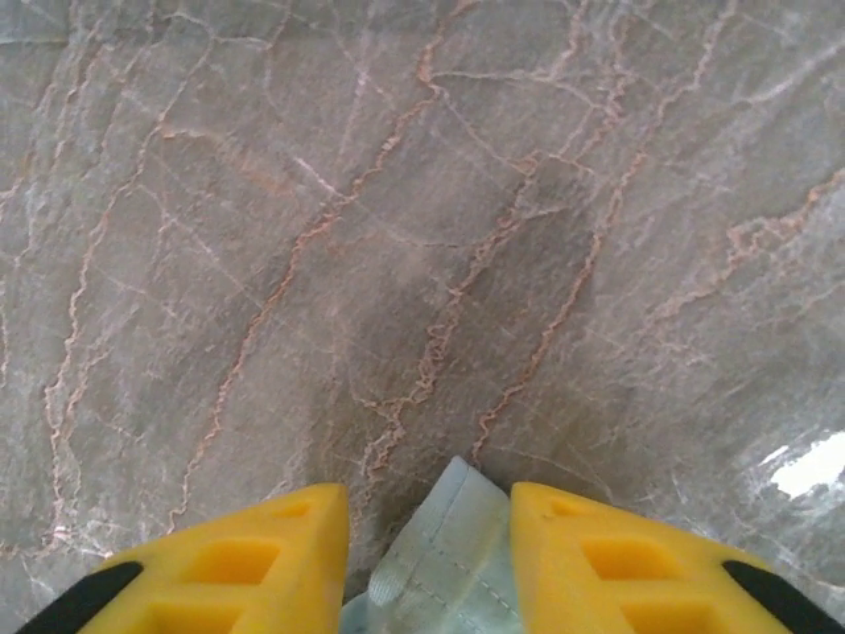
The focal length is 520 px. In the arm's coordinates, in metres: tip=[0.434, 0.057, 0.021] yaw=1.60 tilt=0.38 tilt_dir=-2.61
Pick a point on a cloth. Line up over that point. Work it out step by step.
Cloth: pixel (444, 577)
Where the gripper would land: (430, 506)
Gap right in the image ≈ 0.004 m
Gap up in the image ≈ -0.010 m
Image right, in the arm's axes = (cos(yaw), sin(yaw)) = (cos(1.60), sin(1.60)) = (-0.029, 1.000)
Image up, in the arm's axes = (-sin(yaw), cos(yaw)) = (-1.000, -0.029)
Move = gap right · image right + gap up · image up = 0.004 · (-0.029, 1.000) + (-0.010) · (-1.000, -0.029) = (0.010, 0.004) m
New position = tip + move = (0.434, 0.057) + (0.010, 0.004) = (0.444, 0.061) m
Length of the move = √(0.010² + 0.004²) = 0.011 m
Already lined up (within 0.02 m)? 0.011 < 0.02, so yes
